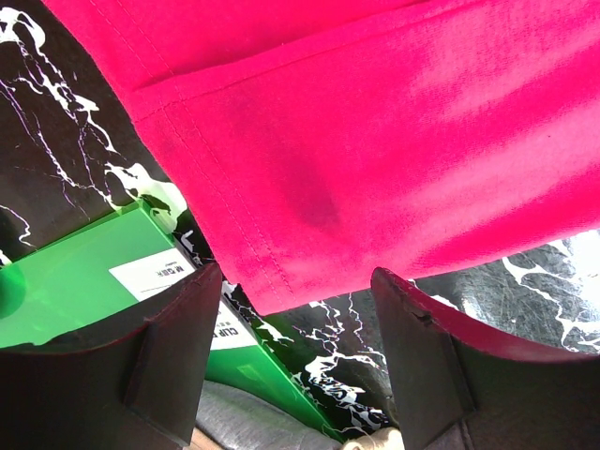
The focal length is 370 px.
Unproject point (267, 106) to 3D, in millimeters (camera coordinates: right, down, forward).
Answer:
(-11, -42, 124)

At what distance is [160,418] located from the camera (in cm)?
8.7

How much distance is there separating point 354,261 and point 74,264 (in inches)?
5.91

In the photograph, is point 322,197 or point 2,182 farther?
point 2,182

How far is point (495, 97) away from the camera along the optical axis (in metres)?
0.112

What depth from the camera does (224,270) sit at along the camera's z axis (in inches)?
6.78

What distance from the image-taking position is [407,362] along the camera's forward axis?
104 millimetres

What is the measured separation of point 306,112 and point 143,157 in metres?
0.080

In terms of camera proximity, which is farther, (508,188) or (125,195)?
(125,195)

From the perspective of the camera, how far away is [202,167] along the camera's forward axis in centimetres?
13.9

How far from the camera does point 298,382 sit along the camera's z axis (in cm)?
23.8

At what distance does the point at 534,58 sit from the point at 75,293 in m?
0.244

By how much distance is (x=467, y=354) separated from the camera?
6.8cm

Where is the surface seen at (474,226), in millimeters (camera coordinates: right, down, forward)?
(69, -1, 145)

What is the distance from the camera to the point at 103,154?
161 millimetres

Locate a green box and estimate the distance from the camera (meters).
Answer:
(84,280), 0.202 meters

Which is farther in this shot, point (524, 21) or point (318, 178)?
point (318, 178)

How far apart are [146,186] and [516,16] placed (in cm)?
15.1
